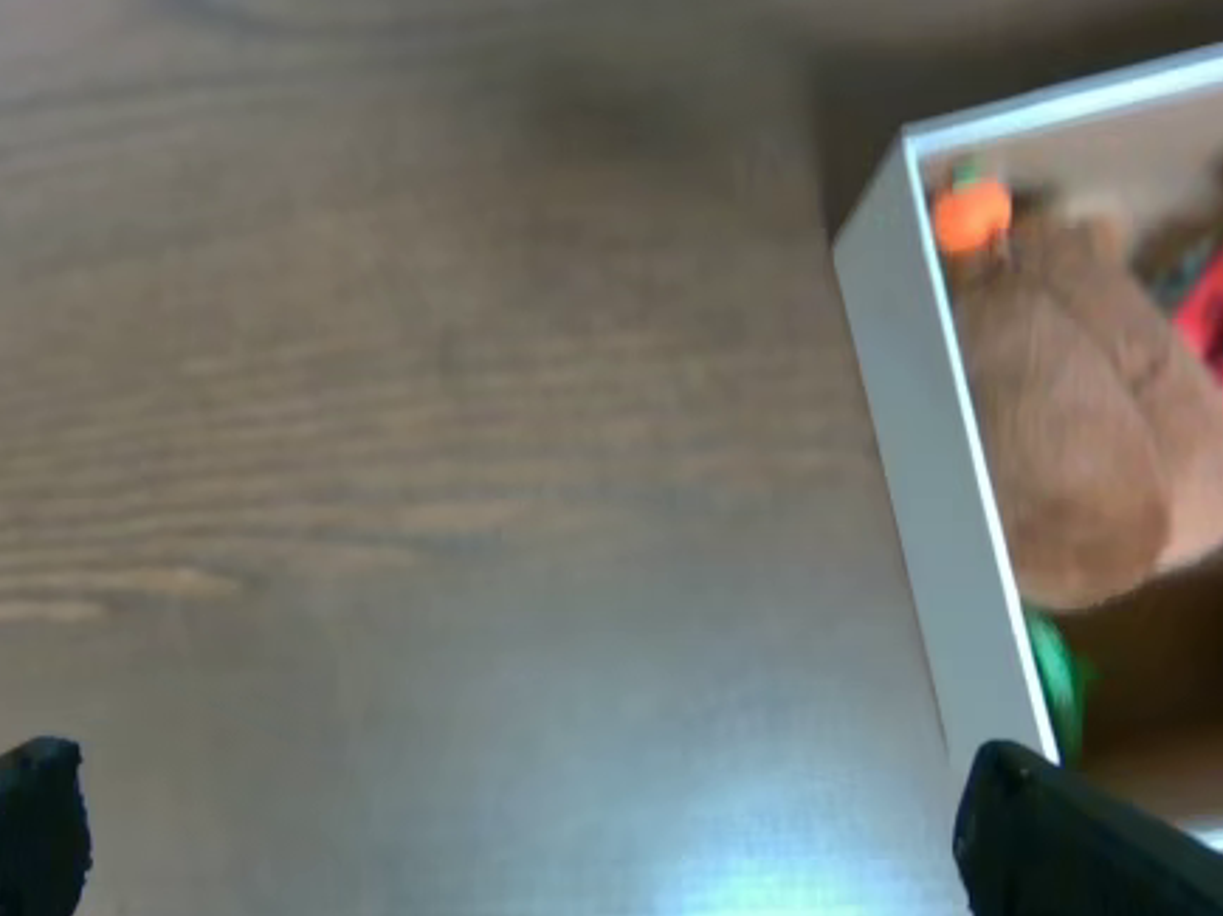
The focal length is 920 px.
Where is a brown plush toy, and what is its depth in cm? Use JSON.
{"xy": [1111, 455], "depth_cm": 22.8}
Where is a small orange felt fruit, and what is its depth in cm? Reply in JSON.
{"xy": [973, 207], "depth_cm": 25.5}
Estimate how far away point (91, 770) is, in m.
0.367
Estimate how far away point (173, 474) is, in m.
0.369
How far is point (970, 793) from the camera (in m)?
0.090
